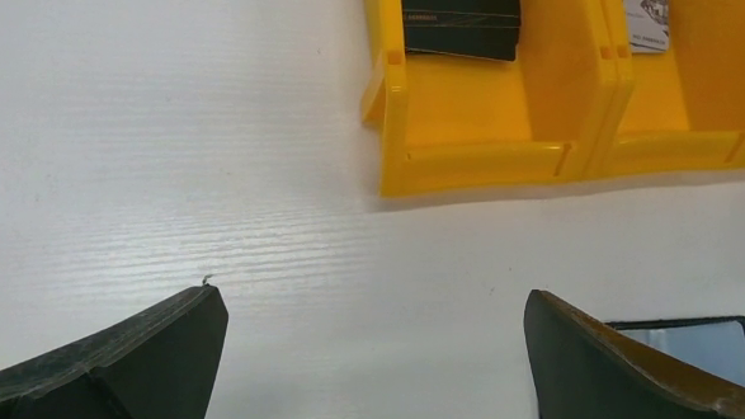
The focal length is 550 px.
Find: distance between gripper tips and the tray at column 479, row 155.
167 mm
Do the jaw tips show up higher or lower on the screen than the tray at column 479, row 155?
lower
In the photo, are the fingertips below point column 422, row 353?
no
